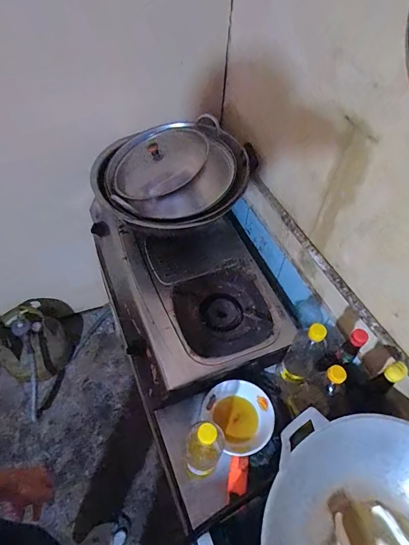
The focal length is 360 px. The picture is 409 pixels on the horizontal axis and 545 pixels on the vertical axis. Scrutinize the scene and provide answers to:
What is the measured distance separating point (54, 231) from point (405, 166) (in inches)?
43.62

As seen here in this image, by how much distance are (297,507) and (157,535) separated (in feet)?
2.668

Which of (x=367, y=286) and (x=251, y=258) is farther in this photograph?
(x=251, y=258)

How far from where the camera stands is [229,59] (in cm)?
111.8

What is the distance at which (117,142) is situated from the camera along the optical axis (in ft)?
3.286

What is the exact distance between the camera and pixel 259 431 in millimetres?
791

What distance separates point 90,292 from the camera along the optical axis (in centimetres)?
152.0

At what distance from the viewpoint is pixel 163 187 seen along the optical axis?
891 millimetres

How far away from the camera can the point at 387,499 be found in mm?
626

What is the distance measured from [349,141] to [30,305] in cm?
120.3

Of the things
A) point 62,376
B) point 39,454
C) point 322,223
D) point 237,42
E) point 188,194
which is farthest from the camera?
point 62,376

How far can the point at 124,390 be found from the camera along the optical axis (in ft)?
4.630

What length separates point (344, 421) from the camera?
2.027ft

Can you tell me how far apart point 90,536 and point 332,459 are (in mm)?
917

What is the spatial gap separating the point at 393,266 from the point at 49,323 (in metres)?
1.180

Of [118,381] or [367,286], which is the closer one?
[367,286]

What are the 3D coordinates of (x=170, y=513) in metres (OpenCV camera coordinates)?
(-0.110, 0.792, 1.189)

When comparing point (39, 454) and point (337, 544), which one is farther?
point (39, 454)

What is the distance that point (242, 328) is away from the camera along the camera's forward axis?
85.9 cm

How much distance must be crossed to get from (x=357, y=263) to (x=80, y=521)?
1.153 m

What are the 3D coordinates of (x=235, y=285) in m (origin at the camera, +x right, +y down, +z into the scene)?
(0.081, 0.034, 0.931)

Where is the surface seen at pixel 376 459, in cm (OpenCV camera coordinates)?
(30.2, 32.7, 63.4)

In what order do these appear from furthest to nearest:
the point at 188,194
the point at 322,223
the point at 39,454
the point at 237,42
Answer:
the point at 39,454 → the point at 237,42 → the point at 188,194 → the point at 322,223
